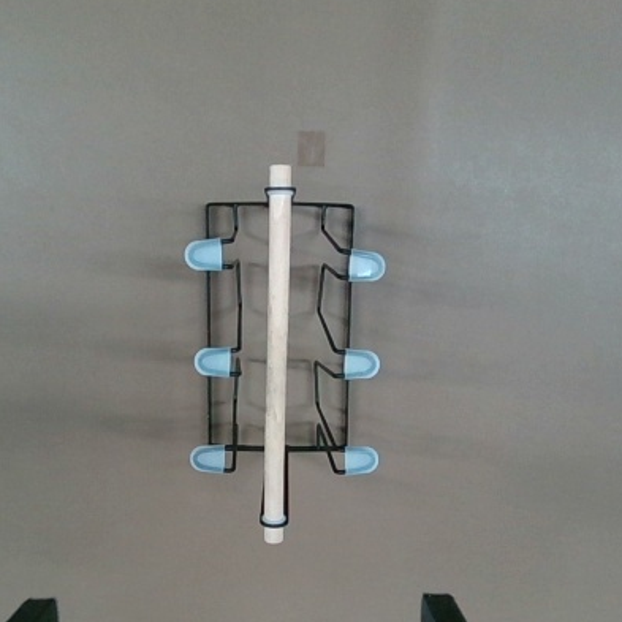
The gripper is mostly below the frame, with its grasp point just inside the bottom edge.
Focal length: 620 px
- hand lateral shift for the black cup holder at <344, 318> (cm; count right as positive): 7
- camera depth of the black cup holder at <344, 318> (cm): 57
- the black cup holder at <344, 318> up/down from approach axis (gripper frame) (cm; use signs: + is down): -8
